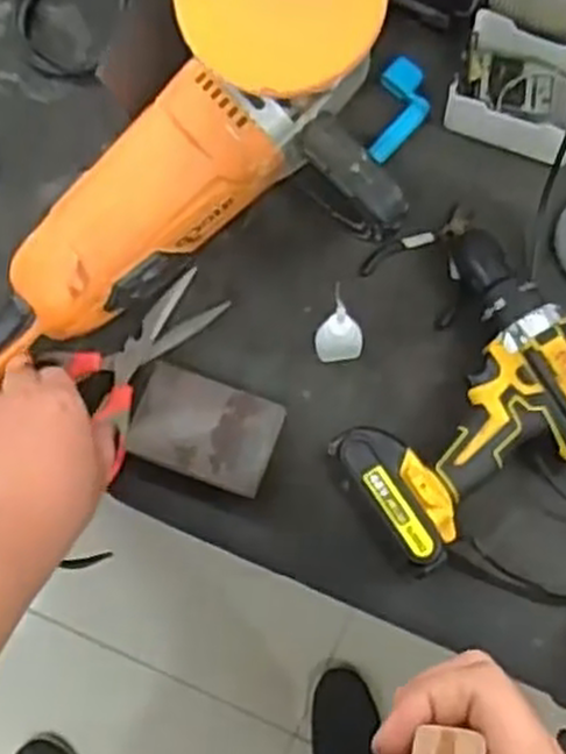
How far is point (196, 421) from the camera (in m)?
0.654
